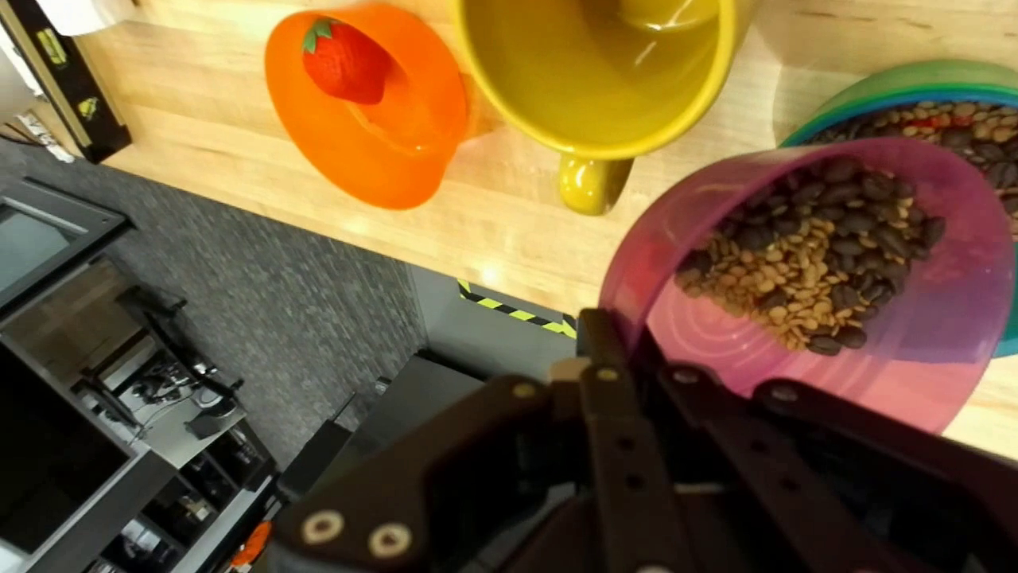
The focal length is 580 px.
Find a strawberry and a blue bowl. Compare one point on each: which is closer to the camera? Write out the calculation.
Strawberry: at (346, 64), depth ≈ 30.7 cm
Blue bowl: at (882, 91), depth ≈ 19.6 cm
Compare the depths: 19.6 < 30.7
Answer: blue bowl
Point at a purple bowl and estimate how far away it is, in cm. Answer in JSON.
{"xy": [946, 295], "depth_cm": 18.1}
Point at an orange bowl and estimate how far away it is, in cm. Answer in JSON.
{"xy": [382, 151], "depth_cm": 38.0}
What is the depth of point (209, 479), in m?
4.369
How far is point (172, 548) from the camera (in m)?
4.132
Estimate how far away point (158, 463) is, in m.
4.045
